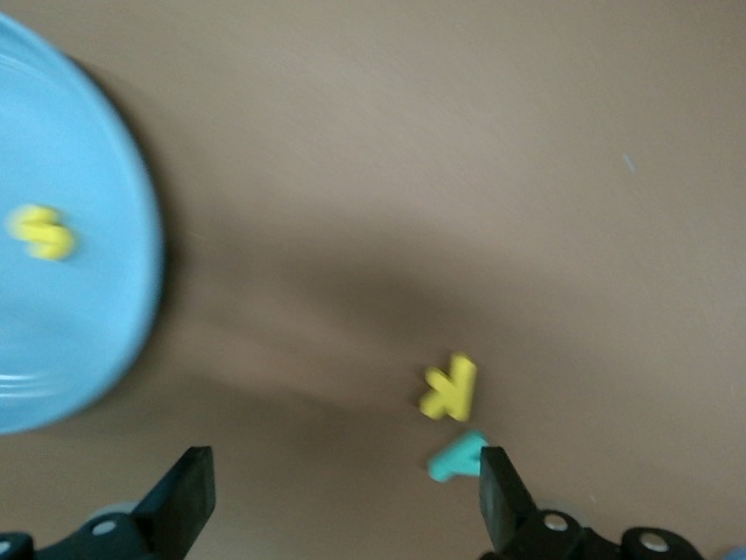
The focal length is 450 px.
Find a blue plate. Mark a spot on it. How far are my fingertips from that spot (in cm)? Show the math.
Where the fingertips would meet: at (348, 456), depth ≈ 16.4 cm
Blue plate: at (78, 312), depth ≈ 22.4 cm
Forward = object depth - fingertip depth = 22.4 - 16.4 = 6.0 cm
Right of the fingertips ≈ -13.8 cm
Down from the fingertips ≈ -4.9 cm
Distance = √(forward² + right² + down²) = √(6.0² + (-13.8)² + (-4.9)²) = 15.8 cm
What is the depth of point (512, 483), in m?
0.123
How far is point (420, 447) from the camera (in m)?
0.247
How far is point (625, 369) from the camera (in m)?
0.234
